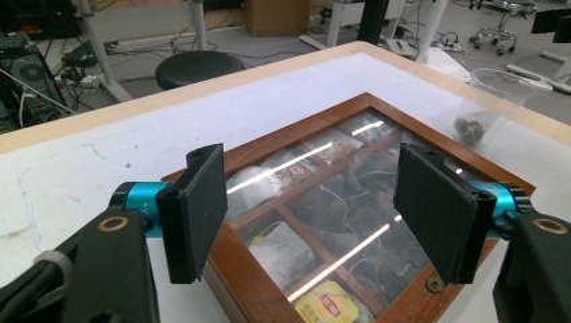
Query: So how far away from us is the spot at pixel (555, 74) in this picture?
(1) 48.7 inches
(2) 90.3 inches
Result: 2
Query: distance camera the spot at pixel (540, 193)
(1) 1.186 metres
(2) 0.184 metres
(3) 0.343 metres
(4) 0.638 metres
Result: 3
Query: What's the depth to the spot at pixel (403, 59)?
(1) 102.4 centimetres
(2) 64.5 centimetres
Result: 2
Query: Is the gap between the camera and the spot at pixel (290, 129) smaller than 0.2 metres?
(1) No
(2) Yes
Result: 1
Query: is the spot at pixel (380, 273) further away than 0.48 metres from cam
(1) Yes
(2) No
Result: 2
